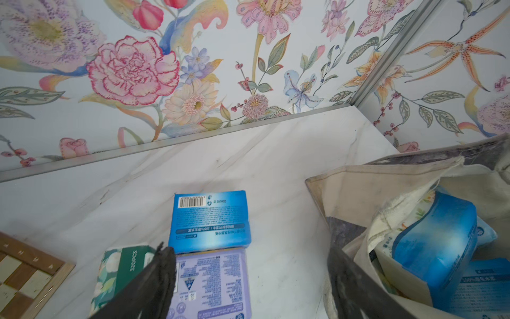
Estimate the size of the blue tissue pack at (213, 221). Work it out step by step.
Physical span ≈ 12.7 cm
Edge pixels: (171, 224), (248, 220)
Span in the image = sqrt((248 - 171)^2 + (224 - 220)^2) = 77 px
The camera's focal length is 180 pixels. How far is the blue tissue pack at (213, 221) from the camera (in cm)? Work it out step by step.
Distance from the camera = focal length * physical span / span in the image = 180 * 12.7 / 77 = 29.7 cm
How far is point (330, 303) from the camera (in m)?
0.253
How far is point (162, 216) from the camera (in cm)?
35.7
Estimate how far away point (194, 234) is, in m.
0.287
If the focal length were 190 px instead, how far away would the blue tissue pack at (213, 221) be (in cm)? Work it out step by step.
Distance from the camera = focal length * physical span / span in the image = 190 * 12.7 / 77 = 31.3 cm
